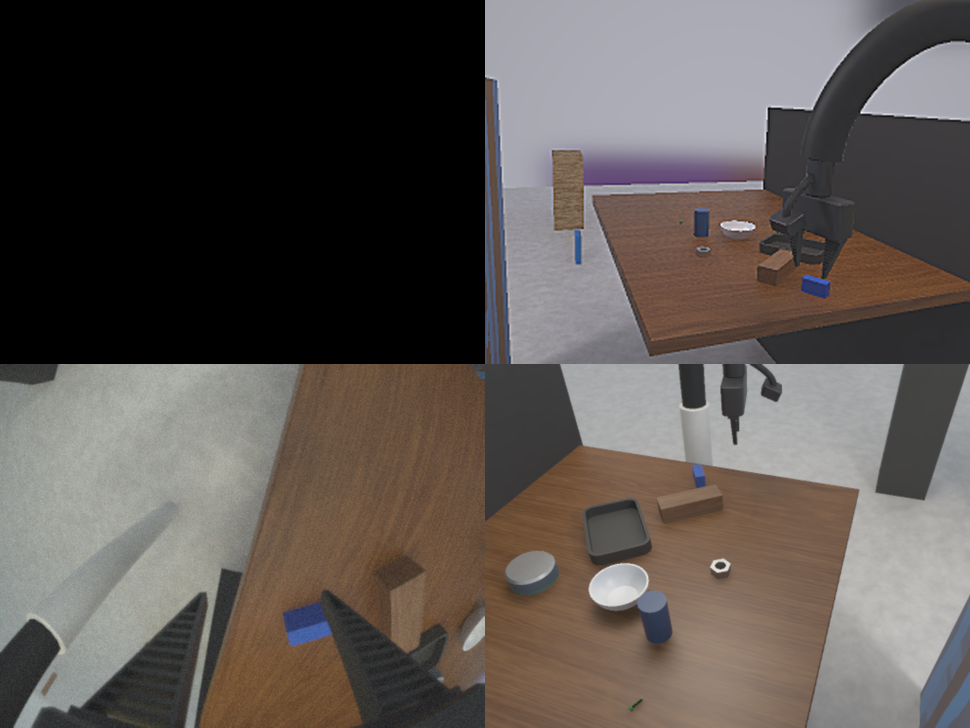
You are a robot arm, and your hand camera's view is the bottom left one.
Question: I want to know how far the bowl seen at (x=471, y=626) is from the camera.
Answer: around 221 mm

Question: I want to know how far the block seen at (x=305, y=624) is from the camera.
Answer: around 197 mm

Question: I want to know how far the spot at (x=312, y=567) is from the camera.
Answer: around 201 mm

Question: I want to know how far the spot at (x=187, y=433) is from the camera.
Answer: around 791 mm

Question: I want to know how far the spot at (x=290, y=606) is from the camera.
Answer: around 220 mm

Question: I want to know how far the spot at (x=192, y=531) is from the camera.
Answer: around 958 mm

